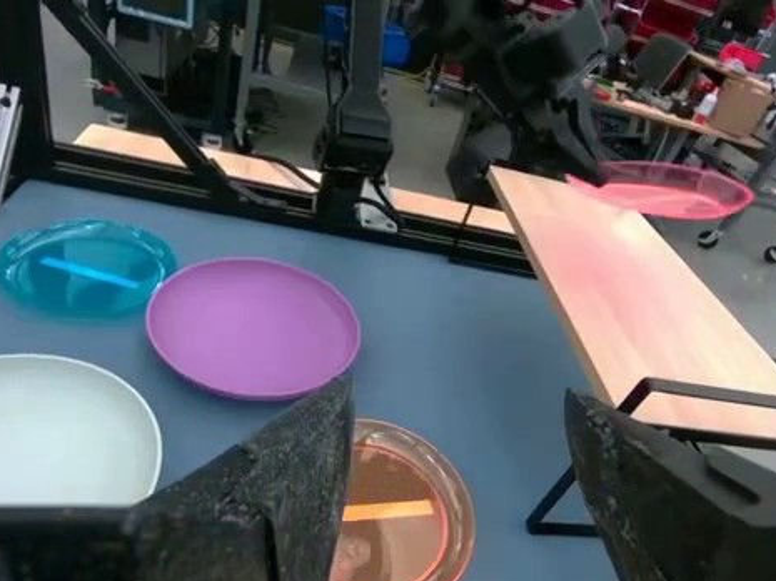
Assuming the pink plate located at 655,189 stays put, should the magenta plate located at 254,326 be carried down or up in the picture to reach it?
up
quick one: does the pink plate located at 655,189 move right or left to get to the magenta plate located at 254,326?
left
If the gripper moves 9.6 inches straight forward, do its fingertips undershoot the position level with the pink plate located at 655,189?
yes
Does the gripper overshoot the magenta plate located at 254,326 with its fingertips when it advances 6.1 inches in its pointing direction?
no
